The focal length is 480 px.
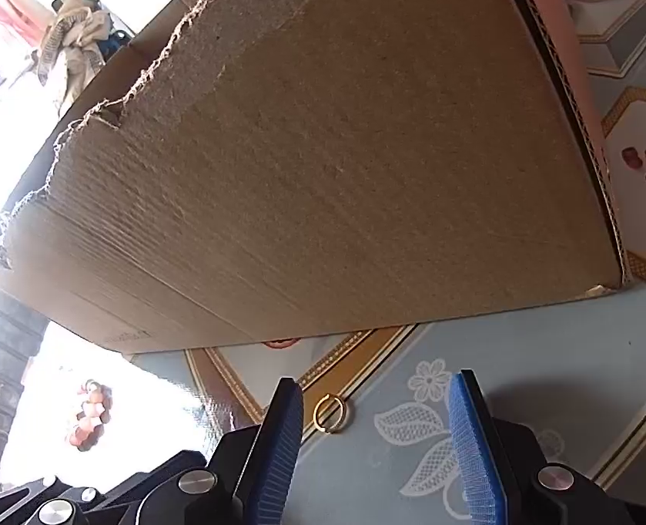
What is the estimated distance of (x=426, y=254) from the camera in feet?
0.359

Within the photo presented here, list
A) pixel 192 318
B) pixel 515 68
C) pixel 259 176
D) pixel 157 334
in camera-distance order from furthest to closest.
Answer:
pixel 157 334 → pixel 192 318 → pixel 259 176 → pixel 515 68

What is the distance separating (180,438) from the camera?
0.641 feet

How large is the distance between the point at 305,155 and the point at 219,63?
0.082 feet

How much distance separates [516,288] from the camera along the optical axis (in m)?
0.114

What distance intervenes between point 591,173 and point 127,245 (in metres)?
0.129

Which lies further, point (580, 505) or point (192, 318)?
point (192, 318)

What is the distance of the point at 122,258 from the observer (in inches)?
5.94

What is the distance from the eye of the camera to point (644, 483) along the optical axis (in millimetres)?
77

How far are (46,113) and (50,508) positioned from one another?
2.454m

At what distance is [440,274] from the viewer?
0.116 m

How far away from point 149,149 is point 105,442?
0.214 metres

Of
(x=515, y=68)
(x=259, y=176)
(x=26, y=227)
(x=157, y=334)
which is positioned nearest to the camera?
(x=515, y=68)

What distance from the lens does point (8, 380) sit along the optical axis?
2003mm

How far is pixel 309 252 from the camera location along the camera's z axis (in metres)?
0.120

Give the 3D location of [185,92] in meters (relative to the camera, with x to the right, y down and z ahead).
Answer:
(-0.026, -0.031, 0.081)

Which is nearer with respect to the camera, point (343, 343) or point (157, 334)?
point (343, 343)

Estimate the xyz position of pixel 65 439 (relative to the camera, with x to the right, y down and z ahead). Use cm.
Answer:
(-18.7, 12.2, 28.4)

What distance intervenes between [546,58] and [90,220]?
12.7 cm

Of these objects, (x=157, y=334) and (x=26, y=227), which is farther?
(x=157, y=334)

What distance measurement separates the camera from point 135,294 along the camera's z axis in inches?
6.93

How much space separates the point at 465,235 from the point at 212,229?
64mm

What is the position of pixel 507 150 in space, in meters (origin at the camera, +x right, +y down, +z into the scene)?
(0.032, -0.020, 0.077)
